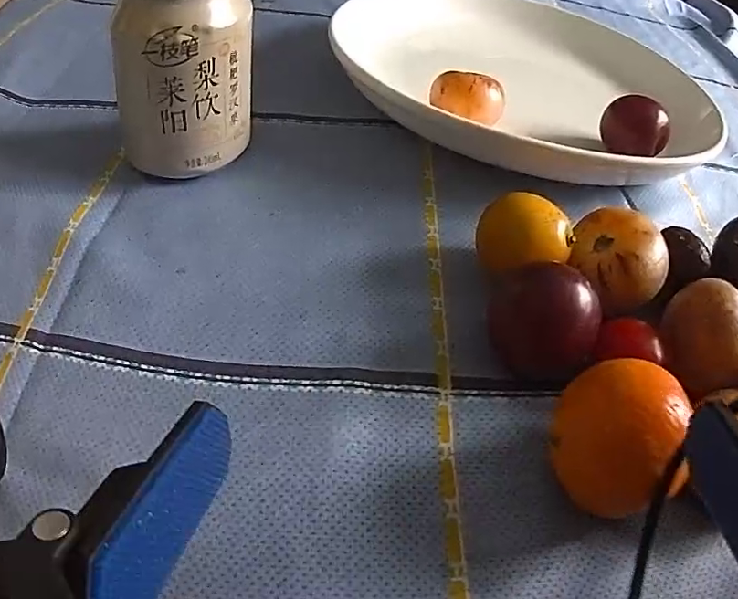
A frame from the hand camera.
What is the true 3D distance from the can @ (183, 78) to the large orange @ (616, 436) (metres)? Around 0.205 m
does the large orange @ (616, 436) sit further than 0.2 m away from the lens
Yes or no? No
Point (382, 411) is how far from the camera (metres)? Around 0.180 m
Distance from camera to point (110, 120) minus distance to the can @ (183, 78): what is it (metres)? Around 0.070 m
How much depth separates point (303, 508) from point (165, 33) (metres)? Around 0.041 m
What is the depth value of point (4, 141) (metres)? Around 0.256 m
Need the farther of point (342, 410) and point (451, 221) from the camera. Point (451, 221)
